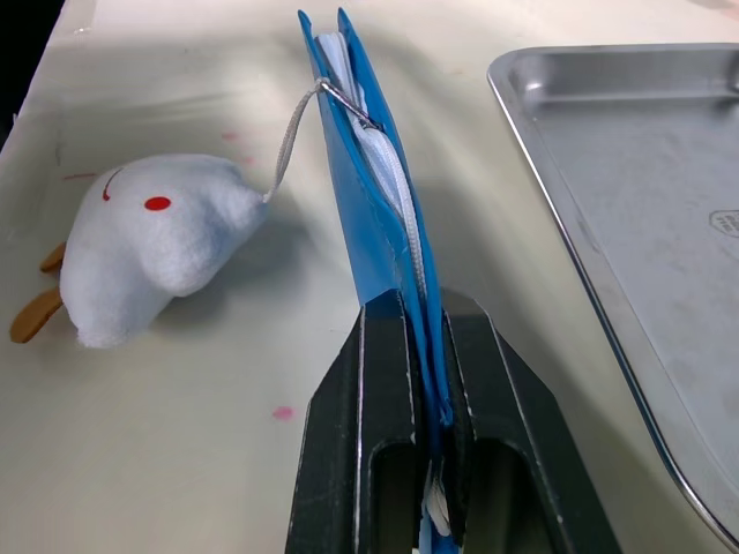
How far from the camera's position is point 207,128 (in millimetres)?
262

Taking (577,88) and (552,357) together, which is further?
(577,88)

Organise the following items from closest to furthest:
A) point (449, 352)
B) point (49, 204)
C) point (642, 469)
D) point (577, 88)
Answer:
point (449, 352), point (642, 469), point (49, 204), point (577, 88)

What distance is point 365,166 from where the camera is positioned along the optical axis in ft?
0.392

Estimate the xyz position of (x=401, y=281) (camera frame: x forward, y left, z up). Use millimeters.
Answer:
(87, -6, -1)

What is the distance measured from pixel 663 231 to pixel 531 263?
6.8 cm

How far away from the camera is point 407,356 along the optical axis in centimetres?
6.9

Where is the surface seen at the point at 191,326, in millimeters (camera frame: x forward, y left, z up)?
(164, 65, -19)

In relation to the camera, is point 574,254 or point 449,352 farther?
point 574,254

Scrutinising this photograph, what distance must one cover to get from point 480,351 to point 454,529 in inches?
1.02

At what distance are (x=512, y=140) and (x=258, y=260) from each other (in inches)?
6.02

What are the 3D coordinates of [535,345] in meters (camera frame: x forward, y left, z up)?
(0.153, -0.055, -0.024)

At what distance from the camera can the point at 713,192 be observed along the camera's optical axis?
8.58 inches

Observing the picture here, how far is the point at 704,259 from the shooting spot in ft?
0.608

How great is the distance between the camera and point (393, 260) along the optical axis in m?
0.093

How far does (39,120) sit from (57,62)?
8.9 centimetres

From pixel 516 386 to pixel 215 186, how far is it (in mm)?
129

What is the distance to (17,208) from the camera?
0.709ft

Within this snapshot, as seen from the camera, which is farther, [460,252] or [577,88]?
[577,88]

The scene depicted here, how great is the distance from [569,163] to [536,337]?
0.374 ft

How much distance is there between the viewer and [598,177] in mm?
222

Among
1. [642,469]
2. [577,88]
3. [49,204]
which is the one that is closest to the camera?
[642,469]

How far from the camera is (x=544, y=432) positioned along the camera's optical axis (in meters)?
0.060
